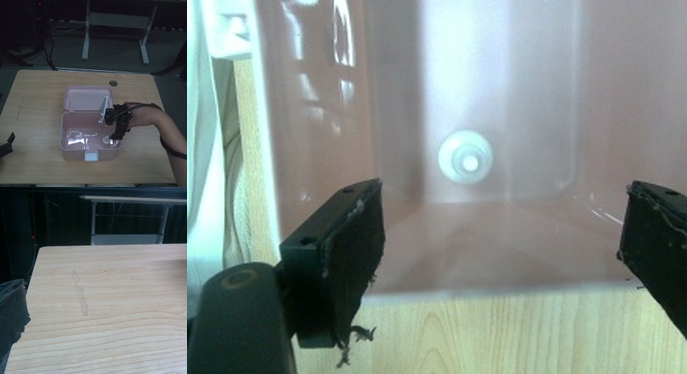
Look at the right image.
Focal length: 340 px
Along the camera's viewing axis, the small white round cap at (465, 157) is 23 centimeters out.
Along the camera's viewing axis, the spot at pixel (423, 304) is 25 centimeters out.
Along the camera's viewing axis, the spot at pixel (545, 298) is 25 centimeters out.
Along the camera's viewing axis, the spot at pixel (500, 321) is 26 centimeters out.
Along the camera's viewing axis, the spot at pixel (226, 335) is 5 centimeters out.
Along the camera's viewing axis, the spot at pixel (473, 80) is 22 centimeters out.
